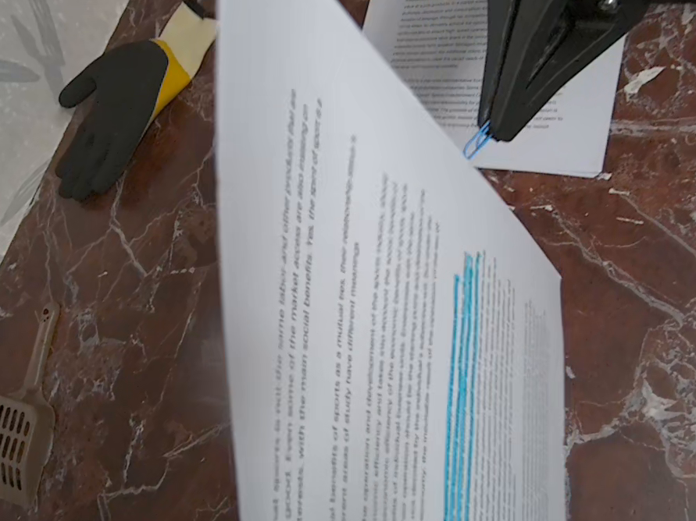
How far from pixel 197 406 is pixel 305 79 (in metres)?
0.401

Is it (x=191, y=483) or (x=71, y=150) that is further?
(x=71, y=150)

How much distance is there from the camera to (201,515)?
424 mm

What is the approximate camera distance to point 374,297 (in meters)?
0.135

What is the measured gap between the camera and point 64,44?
0.604m

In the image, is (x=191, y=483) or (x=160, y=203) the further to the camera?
(x=160, y=203)

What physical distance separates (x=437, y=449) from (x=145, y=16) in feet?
2.039

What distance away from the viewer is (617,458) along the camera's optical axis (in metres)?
0.362

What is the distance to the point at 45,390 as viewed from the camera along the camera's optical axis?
1.663 ft

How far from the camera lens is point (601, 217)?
410 millimetres

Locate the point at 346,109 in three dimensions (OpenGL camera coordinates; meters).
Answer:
(-0.001, 0.032, -0.123)

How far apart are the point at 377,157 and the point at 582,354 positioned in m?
0.303

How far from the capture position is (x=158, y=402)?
1.530ft

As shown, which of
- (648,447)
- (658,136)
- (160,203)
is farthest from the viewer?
(160,203)

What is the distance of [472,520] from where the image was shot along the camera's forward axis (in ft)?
0.624

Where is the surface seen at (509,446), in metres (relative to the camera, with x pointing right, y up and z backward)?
(0.066, -0.075, -0.232)

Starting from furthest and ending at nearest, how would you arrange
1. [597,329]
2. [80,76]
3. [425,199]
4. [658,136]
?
[80,76]
[658,136]
[597,329]
[425,199]

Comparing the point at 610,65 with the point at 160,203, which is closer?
the point at 610,65

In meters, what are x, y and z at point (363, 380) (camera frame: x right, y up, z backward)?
(0.003, -0.028, -0.130)

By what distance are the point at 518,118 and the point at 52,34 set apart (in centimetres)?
57.2

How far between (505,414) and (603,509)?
0.595 feet

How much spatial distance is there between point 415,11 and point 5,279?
52.1cm

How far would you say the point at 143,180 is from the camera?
1.801 ft
